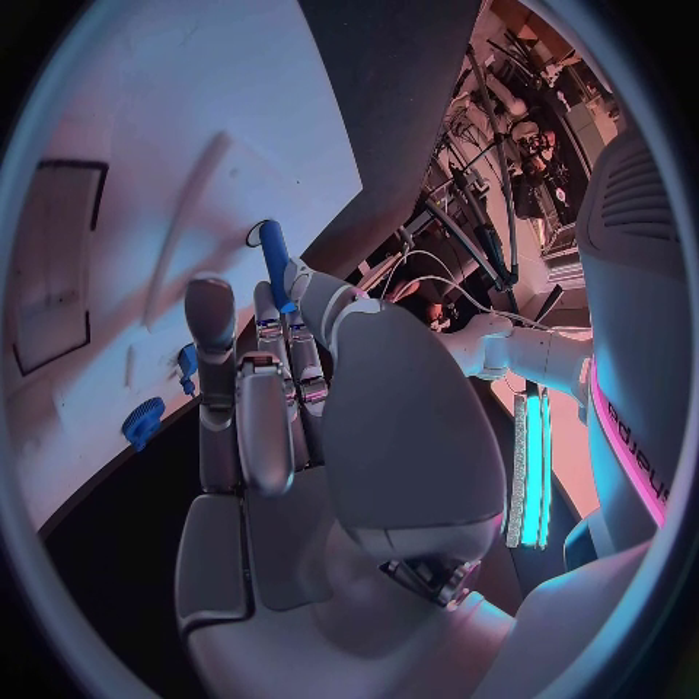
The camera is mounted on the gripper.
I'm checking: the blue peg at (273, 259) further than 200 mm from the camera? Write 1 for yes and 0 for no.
0
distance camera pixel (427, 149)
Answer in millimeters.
205 mm
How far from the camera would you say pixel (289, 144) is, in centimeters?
8.5 cm
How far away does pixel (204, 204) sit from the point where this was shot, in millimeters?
71 mm
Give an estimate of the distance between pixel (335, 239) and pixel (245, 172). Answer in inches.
8.0 in
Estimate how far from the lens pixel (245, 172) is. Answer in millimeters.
78 mm
